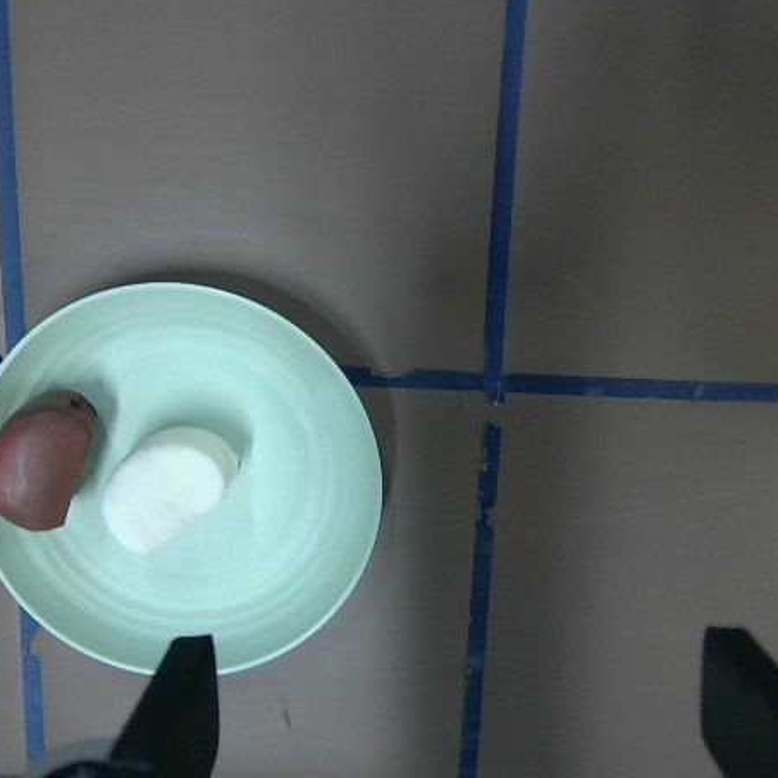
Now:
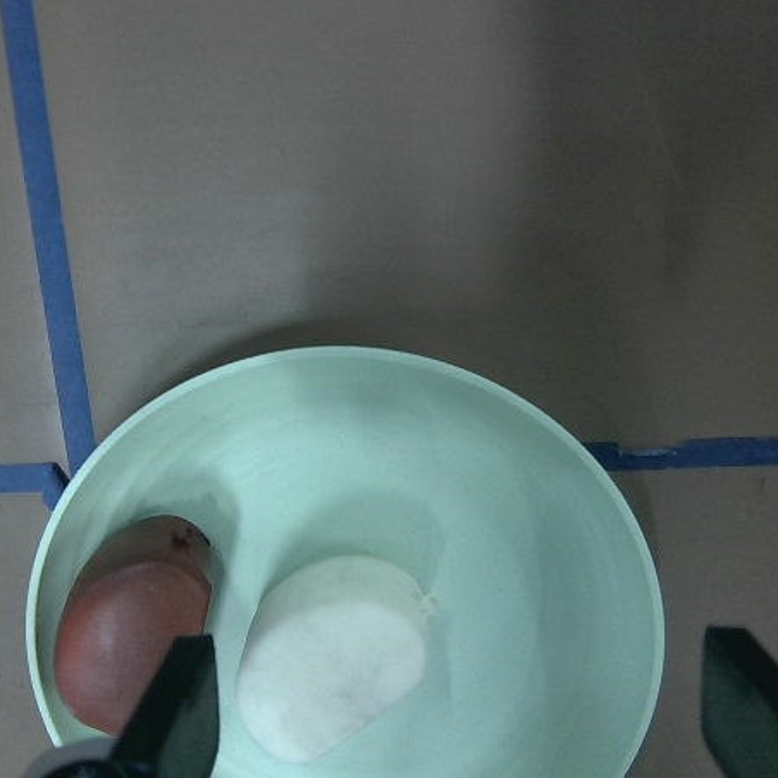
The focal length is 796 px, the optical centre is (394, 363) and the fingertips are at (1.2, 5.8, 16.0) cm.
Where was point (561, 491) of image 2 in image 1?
[326, 396]
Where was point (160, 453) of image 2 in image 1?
[67, 347]
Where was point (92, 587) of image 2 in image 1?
[14, 426]
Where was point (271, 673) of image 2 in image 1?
[124, 487]
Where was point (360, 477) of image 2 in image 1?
[199, 376]
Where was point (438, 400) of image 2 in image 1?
[250, 327]
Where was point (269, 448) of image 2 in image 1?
[140, 352]
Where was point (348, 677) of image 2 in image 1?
[173, 493]
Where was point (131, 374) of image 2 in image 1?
[53, 295]
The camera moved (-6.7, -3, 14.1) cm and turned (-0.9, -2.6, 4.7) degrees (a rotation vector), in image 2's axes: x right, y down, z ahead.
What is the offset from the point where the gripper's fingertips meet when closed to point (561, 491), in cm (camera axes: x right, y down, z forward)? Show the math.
In image 1: (326, 396)
Lens distortion: small
With the camera's turn undone = (326, 396) rotated by (0.9, 2.6, -4.7) degrees = (365, 387)
Disparity in x = 365 − 561 = -196 px
Pixels from centre = 365 − 394 = -29 px
Depth = (focal length × move right − pixels from centre × move ahead) ÷ disparity = (796 × (-6.7) − (-29) × 14.1) ÷ (-196) = (-5333.2 − (-408.9)) ÷ (-196) = -4924.3 ÷ (-196) = 25.1 cm
Right of the camera = (x − centre x) × depth ÷ focal length = (561 − 394) × 25.1 ÷ 796 = 5.3 cm
Down from the camera = (y − centre y) × depth ÷ focal length = (491 − 363) × 25.1 ÷ 796 = 4.0 cm
Offset = (right, down, depth) − fingertips = (5.3, 4.0, 25.1) − (1.2, 5.8, 16.0) = (4.1, -1.8, 9.1) cm
If I closed now, would that point be between the fingertips? no
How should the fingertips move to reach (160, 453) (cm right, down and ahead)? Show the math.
In image 1: (67, 347)
Lens distortion: small
With the camera's turn undone = (67, 347) rotated by (0.9, 2.6, -4.7) degrees = (108, 360)
Disparity in y = 360 − 453 = -93 px
Pixels from centre = 360 − 363 = -3 px
Depth = (focal length × move down − pixels from centre × move ahead) ÷ disparity = (796 × (-3) − (-3) × 14.1) ÷ (-93) = (-2388 − (-42.3)) ÷ (-93) = -2345.7 ÷ (-93) = 25.2 cm
Right of the camera = (x − centre x) × depth ÷ focal length = (160 − 394) × 25.2 ÷ 796 = -7.4 cm
Down from the camera = (y − centre y) × depth ÷ focal length = (453 − 363) × 25.2 ÷ 796 = 2.8 cm
Offset = (right, down, depth) − fingertips = (-7.4, 2.8, 25.2) − (1.2, 5.8, 16.0) = (-8.6, -3.0, 9.2) cm
If I closed now, would that point be between the fingertips? no
